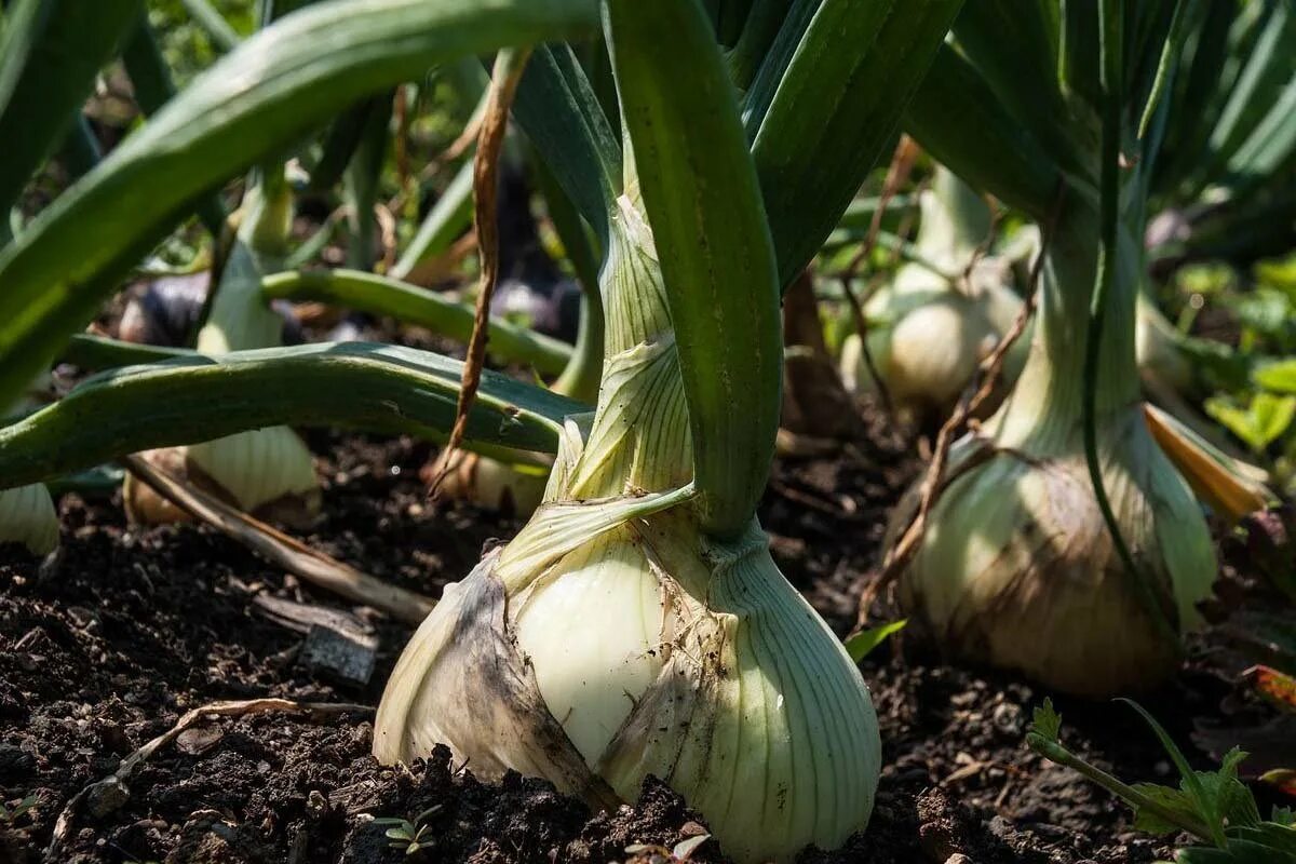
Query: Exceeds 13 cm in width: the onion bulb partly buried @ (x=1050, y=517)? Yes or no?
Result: No.
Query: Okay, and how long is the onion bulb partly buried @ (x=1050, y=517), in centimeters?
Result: 13.9
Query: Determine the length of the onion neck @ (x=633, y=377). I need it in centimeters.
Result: 6.6
